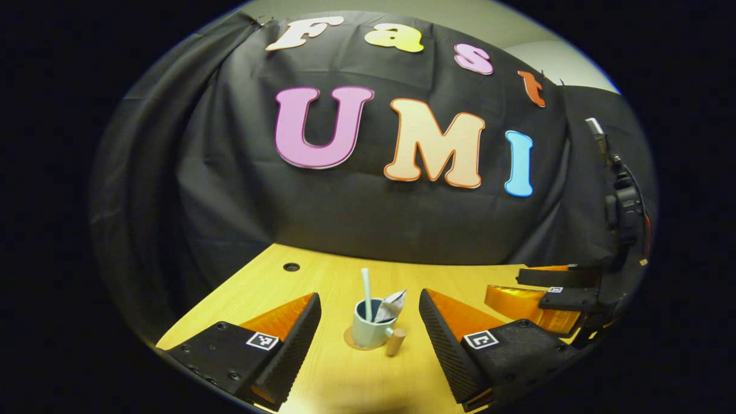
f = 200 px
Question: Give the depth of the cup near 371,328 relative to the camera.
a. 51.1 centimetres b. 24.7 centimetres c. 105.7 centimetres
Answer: b

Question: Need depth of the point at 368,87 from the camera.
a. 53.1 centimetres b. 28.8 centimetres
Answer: a

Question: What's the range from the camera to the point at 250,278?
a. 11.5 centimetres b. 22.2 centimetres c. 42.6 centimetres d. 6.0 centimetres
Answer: c

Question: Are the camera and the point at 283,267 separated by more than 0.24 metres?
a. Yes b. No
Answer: a

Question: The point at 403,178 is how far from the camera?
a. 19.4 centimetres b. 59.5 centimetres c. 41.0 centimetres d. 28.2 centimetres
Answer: b

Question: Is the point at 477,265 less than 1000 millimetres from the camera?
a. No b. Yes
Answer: b

